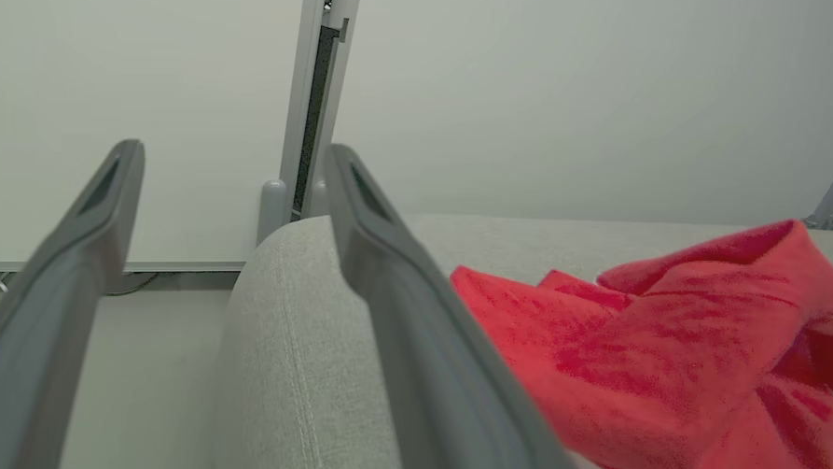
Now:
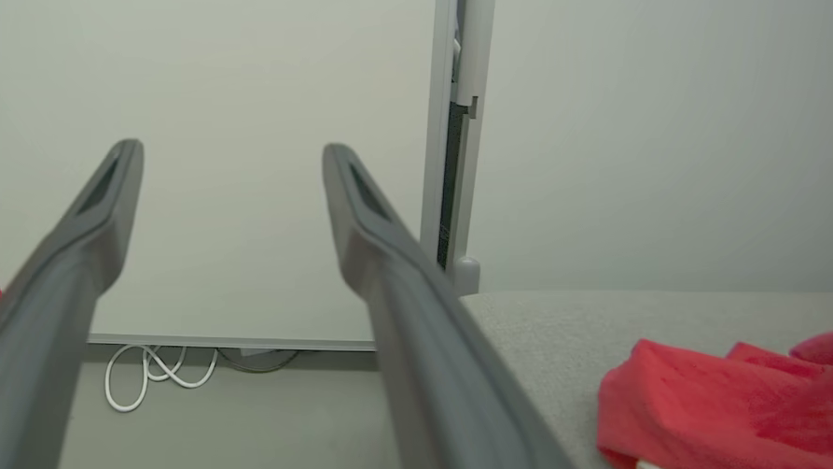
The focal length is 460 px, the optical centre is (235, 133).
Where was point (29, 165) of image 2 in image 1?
out of view
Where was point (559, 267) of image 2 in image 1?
[407, 194]
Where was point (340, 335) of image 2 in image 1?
[203, 257]
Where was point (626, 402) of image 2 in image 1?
hidden
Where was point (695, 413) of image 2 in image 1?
[500, 344]
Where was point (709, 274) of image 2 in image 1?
[534, 203]
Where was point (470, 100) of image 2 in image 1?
[341, 23]
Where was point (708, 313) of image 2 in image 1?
[528, 239]
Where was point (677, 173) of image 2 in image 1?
[520, 110]
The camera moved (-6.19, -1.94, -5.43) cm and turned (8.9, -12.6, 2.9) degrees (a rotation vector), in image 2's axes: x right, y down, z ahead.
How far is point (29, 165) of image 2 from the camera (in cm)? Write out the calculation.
Same point in image 1: out of view, so can't triangulate
Estimated depth ≈ 76.2 cm
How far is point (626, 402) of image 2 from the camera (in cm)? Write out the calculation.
Same point in image 1: hidden, so can't triangulate
Estimated depth ≈ 25.8 cm
